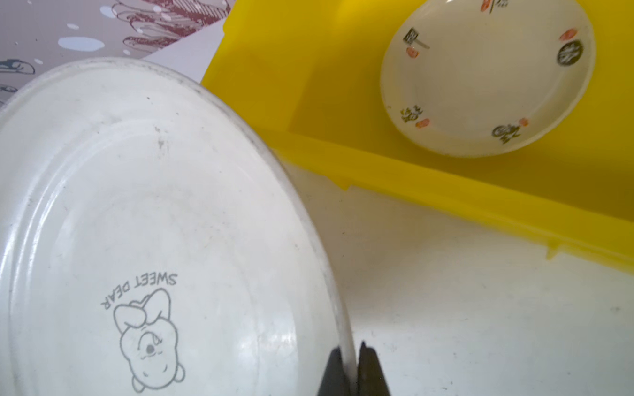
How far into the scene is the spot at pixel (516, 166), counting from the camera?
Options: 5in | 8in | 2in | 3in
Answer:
8in
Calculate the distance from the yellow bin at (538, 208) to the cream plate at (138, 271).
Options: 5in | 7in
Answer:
7in
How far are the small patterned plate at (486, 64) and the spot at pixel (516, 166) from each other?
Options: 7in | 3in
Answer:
3in
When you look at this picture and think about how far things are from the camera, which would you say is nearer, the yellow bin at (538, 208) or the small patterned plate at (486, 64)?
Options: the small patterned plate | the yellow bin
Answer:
the yellow bin
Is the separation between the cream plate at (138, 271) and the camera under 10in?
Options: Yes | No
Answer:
Yes
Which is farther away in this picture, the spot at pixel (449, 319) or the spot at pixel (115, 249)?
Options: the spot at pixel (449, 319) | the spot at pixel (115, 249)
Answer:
the spot at pixel (449, 319)
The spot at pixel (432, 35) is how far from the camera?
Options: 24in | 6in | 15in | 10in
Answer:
10in
